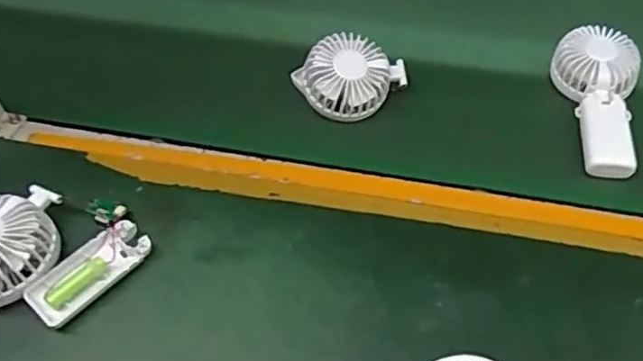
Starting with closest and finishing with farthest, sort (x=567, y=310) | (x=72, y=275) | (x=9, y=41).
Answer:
(x=567, y=310), (x=72, y=275), (x=9, y=41)

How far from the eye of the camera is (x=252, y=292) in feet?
1.719

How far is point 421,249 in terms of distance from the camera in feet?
1.755

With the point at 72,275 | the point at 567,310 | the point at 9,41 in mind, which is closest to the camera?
the point at 567,310

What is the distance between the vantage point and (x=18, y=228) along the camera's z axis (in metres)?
0.539

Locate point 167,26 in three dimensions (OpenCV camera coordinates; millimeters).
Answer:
(-183, -186, 774)

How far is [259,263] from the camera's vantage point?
0.541m

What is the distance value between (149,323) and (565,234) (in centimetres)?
34.8

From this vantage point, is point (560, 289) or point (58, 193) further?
point (58, 193)

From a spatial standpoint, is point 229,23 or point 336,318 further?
point 229,23

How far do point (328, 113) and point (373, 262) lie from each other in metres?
0.176

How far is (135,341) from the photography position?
51.8 centimetres

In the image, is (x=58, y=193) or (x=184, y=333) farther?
(x=58, y=193)

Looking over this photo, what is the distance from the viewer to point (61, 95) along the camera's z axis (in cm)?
74.2

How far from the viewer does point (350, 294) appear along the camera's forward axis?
51.1 cm

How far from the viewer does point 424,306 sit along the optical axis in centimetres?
50.2

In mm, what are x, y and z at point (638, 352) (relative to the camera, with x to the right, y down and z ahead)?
(241, 132, 466)

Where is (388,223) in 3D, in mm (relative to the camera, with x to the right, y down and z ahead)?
(59, 38, 553)

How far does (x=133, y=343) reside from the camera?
51.8 centimetres

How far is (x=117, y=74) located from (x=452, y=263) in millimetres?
446

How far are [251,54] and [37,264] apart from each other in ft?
1.049

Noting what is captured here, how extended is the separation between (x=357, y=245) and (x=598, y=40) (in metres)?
0.339

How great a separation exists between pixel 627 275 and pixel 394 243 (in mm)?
195
